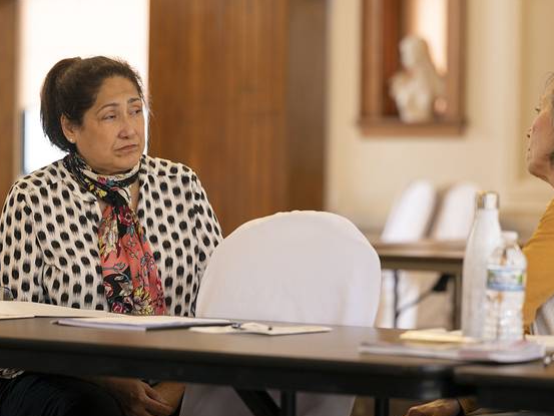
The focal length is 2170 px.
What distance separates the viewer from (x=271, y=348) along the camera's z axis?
129 inches

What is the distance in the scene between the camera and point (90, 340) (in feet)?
11.2

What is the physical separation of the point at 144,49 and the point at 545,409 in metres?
15.8

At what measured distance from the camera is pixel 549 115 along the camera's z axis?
447cm

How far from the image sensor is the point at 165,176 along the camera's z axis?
17.4ft

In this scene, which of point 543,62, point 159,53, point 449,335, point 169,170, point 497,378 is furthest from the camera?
point 543,62

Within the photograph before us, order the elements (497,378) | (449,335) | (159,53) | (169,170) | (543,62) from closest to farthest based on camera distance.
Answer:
(497,378) < (449,335) < (169,170) < (159,53) < (543,62)

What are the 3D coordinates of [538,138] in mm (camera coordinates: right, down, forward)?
(541, -143, 4482)

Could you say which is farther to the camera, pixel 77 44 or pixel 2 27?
pixel 77 44

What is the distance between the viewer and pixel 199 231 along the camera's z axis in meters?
5.26

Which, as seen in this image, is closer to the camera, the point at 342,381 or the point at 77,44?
the point at 342,381

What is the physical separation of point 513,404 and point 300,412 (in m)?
1.18

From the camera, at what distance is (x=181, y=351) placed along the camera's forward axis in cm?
320

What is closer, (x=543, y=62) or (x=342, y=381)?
(x=342, y=381)

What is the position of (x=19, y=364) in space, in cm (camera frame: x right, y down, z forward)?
(-41, 25, 346)

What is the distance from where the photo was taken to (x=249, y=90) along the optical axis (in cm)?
1254

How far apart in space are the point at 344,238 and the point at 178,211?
3.38 ft

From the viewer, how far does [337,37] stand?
18334 millimetres

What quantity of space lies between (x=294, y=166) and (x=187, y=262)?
7411 millimetres

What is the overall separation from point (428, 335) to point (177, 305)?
170 centimetres

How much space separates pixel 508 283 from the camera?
10.8ft

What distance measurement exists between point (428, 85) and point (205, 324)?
44.9 feet

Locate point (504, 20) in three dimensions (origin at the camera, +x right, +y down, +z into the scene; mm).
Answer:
(1790, -1475, 17039)
